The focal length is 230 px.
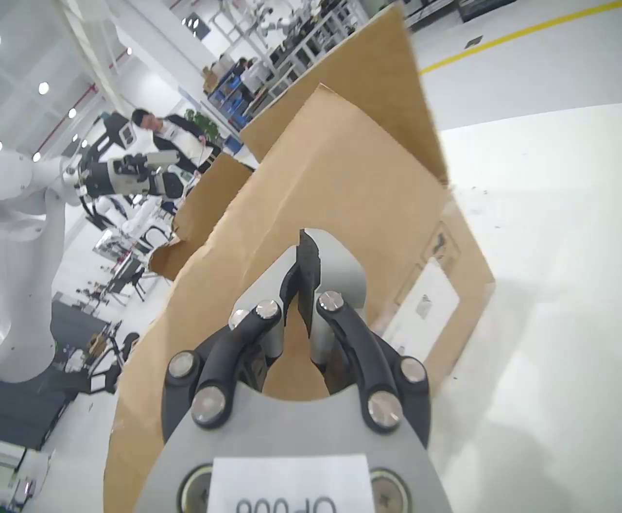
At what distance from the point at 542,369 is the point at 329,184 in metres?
0.252

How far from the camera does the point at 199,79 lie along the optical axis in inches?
217.39

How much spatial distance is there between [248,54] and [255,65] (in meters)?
0.778

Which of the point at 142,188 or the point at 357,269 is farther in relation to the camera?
the point at 142,188

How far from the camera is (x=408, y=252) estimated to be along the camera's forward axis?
0.163m

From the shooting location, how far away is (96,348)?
416.5cm

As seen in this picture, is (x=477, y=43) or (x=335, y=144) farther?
(x=477, y=43)

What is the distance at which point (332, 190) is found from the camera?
13.5 centimetres

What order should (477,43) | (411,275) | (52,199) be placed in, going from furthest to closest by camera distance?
(477,43), (52,199), (411,275)

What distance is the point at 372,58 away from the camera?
139mm

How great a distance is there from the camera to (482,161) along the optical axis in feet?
1.135

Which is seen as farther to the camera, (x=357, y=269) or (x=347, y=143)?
(x=347, y=143)

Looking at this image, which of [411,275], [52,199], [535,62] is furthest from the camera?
[535,62]

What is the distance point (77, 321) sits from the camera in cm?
424.5

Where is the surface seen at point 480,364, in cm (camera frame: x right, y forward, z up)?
(18.0, 22.1, -11.8)

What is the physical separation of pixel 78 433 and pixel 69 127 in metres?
7.256

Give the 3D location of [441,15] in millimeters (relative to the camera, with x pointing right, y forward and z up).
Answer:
(1558, 2322, 2572)

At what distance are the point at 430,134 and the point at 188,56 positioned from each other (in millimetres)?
7333

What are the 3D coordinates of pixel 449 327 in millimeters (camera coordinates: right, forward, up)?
(136, 209, -74)

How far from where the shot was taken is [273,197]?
0.434 ft

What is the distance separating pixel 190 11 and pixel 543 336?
8.422m

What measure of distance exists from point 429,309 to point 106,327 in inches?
240.01

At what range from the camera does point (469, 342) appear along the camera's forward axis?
9.38 inches
